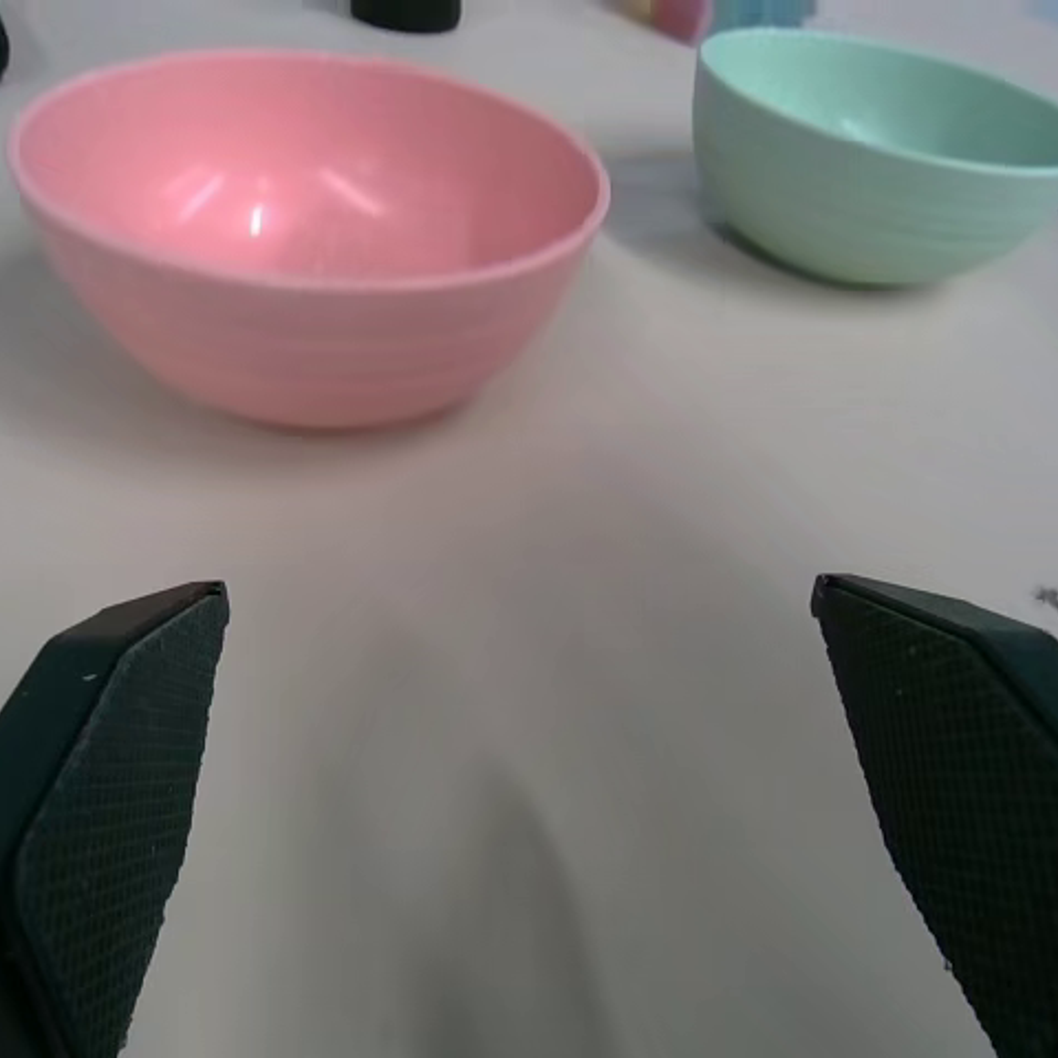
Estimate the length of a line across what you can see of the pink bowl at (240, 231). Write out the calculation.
True size ≈ 11.7 cm
Edge pixels: (28, 208), (574, 269)
Size in pixels = √((574 − 28)² + (269 − 208)²) = 549 px
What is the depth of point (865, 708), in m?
0.091
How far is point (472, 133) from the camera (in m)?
0.255
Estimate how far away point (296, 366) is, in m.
0.188
